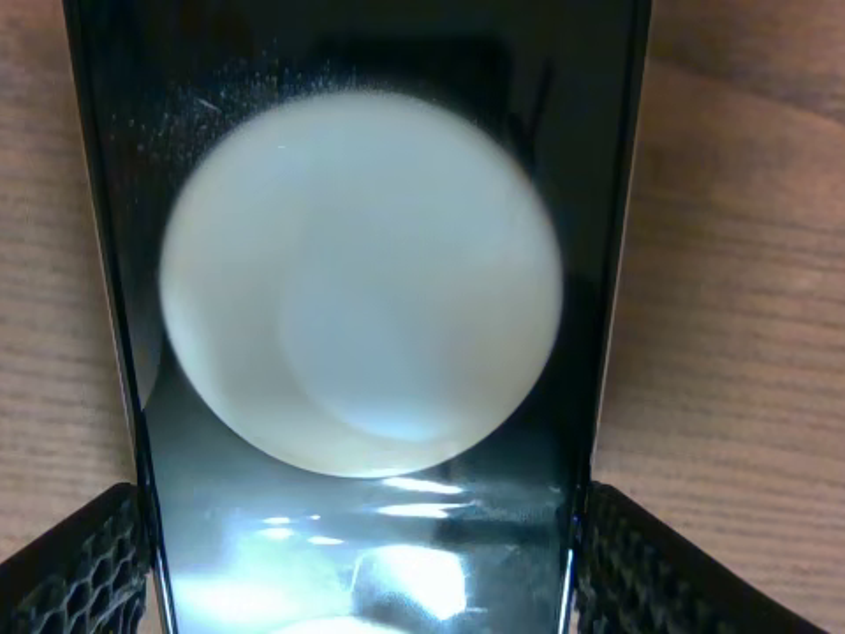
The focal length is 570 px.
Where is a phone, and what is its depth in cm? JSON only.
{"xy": [286, 546], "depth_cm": 10.0}
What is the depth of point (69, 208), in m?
0.08
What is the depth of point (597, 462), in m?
0.10
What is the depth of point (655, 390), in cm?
9.7
